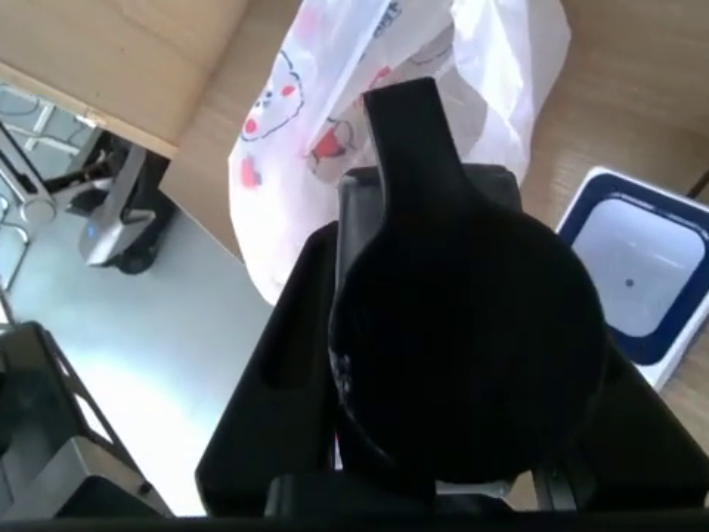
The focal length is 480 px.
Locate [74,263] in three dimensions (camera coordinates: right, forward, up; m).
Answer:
(-1.363, 2.389, 0.011)

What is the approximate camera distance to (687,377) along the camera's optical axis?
286 millimetres

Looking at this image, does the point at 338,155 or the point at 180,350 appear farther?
the point at 180,350

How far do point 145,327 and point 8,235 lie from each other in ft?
5.362

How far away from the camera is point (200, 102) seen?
2.239ft

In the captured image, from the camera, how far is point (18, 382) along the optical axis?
1.671 ft

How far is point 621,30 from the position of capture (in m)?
0.353

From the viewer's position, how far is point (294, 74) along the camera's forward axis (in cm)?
38.2

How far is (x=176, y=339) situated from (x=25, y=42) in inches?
55.20

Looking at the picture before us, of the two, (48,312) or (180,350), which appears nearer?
(180,350)

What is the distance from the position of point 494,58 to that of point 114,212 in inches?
68.81

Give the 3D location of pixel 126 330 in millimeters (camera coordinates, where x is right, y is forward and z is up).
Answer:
(-932, 2001, -264)

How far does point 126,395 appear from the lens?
1.894 metres

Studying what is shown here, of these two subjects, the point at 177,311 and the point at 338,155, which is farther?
the point at 177,311

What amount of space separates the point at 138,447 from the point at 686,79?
1.947 meters

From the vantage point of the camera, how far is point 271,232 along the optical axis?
42.6 centimetres

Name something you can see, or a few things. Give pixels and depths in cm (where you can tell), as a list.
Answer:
- dark box (464, 325)
- scanner (656, 274): 25.4 cm
- bag (390, 76)

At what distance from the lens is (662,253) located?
0.254 m
